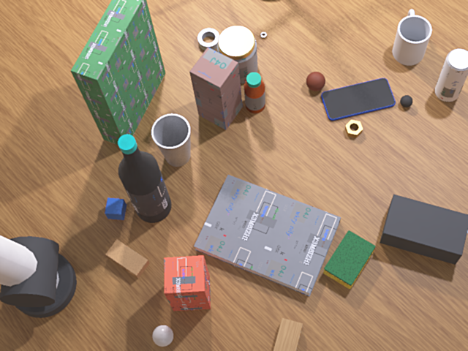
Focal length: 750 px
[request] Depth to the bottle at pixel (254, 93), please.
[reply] Estimated at 1.57 meters.
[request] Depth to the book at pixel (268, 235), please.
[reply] Estimated at 1.50 meters.
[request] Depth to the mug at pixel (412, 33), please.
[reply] Estimated at 1.67 meters.
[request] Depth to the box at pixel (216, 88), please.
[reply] Estimated at 1.48 meters.
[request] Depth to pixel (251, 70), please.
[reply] Estimated at 1.64 meters.
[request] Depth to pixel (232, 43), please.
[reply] Estimated at 1.59 meters.
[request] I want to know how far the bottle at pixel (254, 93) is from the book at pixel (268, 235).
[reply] Around 0.30 meters, point to point.
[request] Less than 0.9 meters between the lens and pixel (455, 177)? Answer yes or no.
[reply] No
